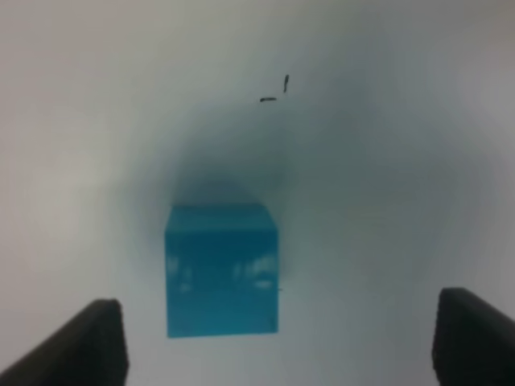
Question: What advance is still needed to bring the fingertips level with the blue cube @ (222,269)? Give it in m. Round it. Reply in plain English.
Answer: Roughly 0.05m.

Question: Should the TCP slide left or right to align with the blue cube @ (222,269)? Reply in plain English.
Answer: Going by the photo, left.

